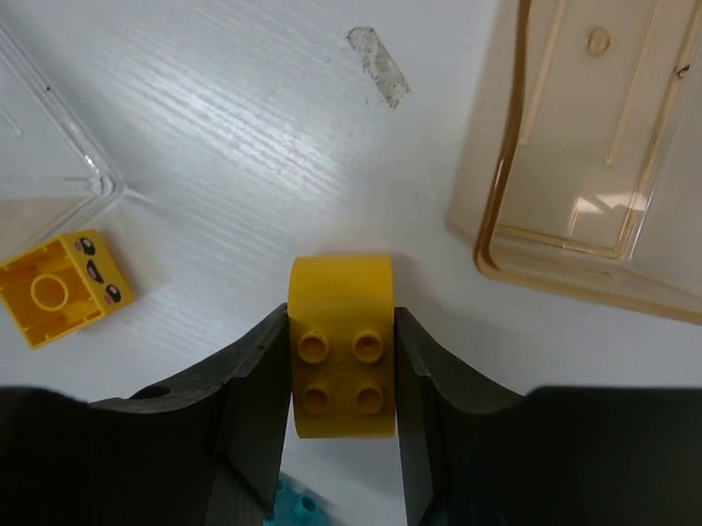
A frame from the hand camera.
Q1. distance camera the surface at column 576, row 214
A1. Approximately 160 mm.

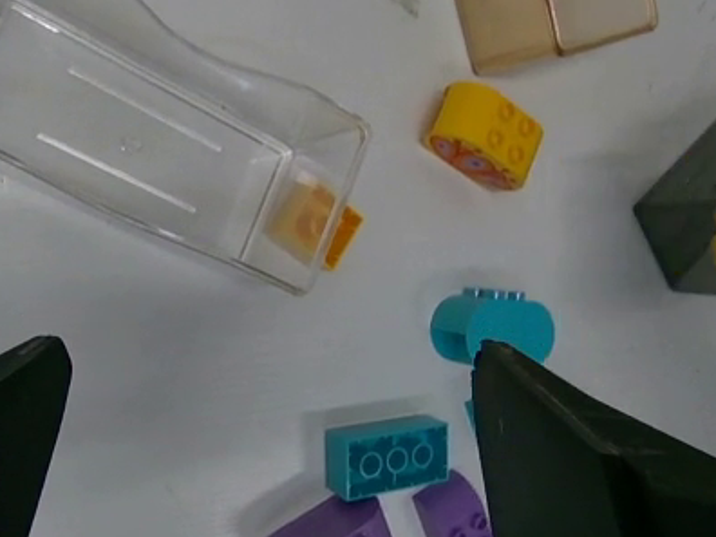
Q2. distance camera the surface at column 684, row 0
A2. Approximately 510 mm.

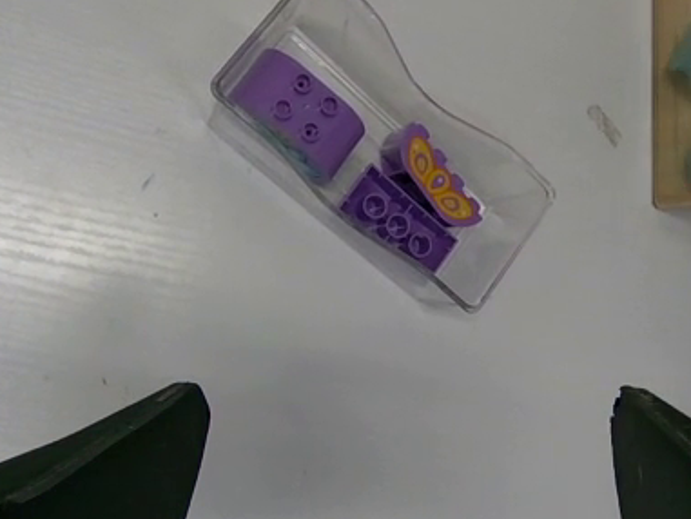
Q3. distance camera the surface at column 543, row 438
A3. Approximately 426 mm.

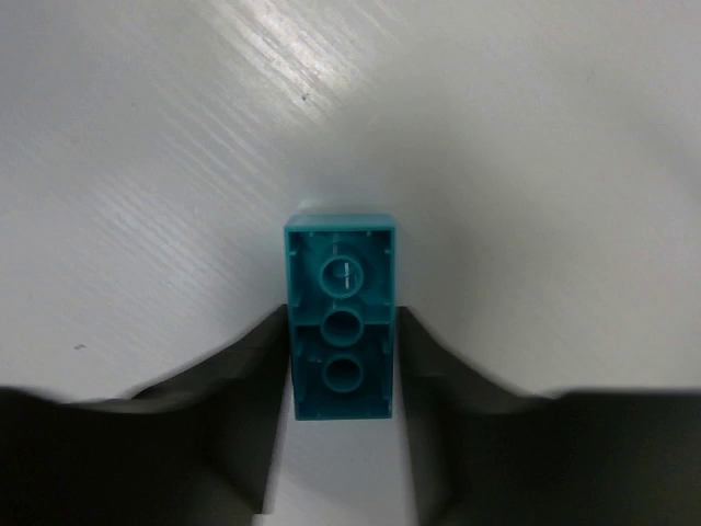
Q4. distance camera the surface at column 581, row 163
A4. Approximately 140 mm.

